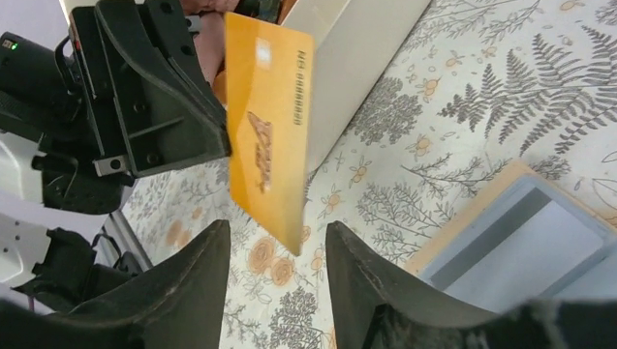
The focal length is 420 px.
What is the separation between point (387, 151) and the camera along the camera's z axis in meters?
0.37

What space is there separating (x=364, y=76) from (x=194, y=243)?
0.33m

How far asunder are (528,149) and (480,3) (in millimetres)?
162

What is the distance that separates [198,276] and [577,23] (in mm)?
324

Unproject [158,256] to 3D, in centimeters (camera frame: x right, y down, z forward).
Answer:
(-21.6, 11.8, 58.6)

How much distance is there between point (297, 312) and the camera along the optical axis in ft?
1.17

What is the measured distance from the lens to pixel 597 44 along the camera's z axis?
0.28 m

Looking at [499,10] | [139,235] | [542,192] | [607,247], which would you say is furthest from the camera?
[139,235]

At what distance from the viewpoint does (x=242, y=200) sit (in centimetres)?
18.7

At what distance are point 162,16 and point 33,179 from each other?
0.18m

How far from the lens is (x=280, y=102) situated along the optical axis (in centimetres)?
14.6

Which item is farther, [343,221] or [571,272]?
[343,221]

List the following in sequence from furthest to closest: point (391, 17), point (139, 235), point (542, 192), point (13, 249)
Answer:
point (139, 235) > point (13, 249) > point (391, 17) > point (542, 192)

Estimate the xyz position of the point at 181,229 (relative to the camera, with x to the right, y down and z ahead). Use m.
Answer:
(-0.178, 0.077, 0.574)

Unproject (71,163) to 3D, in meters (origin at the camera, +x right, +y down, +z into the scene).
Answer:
(-0.190, -0.009, 0.321)

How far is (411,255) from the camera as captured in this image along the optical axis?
307 millimetres

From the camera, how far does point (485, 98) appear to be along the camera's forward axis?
0.33m

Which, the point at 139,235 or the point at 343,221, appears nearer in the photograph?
the point at 343,221

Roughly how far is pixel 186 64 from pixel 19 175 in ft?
0.66

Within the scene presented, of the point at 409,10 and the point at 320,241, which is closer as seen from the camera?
the point at 320,241

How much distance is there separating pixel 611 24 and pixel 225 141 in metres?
0.27

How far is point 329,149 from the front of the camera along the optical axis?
41.9 cm

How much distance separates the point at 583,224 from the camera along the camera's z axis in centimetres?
23.0
